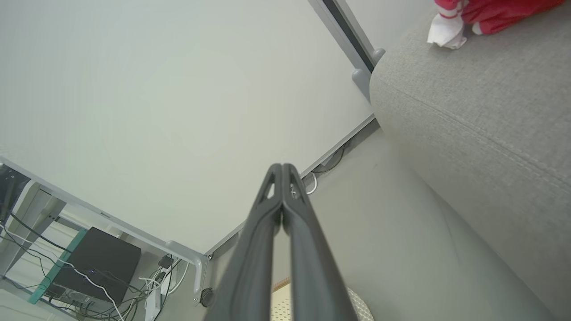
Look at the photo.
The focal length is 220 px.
**Say the depth of point (371, 50).**
642 millimetres

**Using depth, how far is point (87, 232) from point (206, 293)?**
1331 millimetres

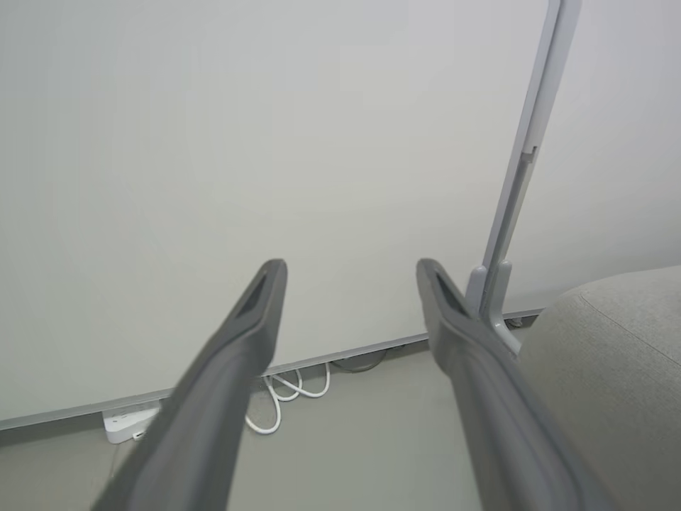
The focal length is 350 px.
**Say the depth of point (521, 269).**
825 millimetres

**Using depth, how far is point (413, 419) from point (84, 280)?**
613 millimetres

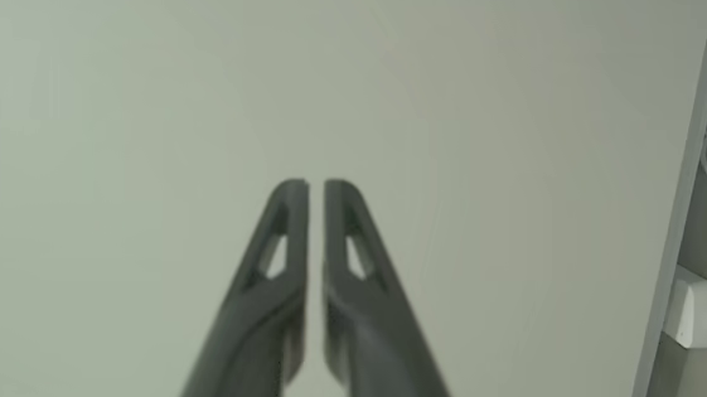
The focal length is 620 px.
**Say the depth of point (151, 83).**
650 millimetres

**Using depth, how far is point (151, 83) from point (413, 170)?**
309 millimetres

